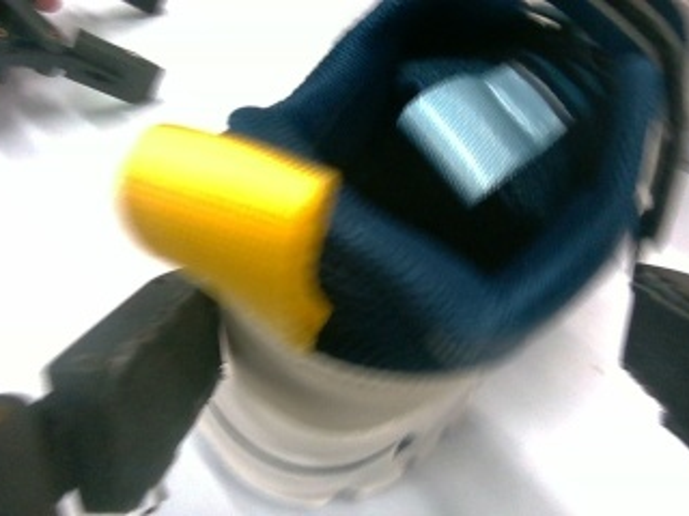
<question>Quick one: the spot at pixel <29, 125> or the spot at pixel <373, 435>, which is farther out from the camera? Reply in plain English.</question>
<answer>The farther one is the spot at pixel <29, 125>.</answer>
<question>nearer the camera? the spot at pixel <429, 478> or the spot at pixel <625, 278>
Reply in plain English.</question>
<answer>The spot at pixel <429, 478> is closest.</answer>
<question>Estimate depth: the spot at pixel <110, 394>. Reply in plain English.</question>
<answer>Approximately 60 millimetres.</answer>
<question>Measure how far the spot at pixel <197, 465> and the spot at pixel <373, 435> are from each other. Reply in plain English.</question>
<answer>About 67 millimetres, straight-line.</answer>
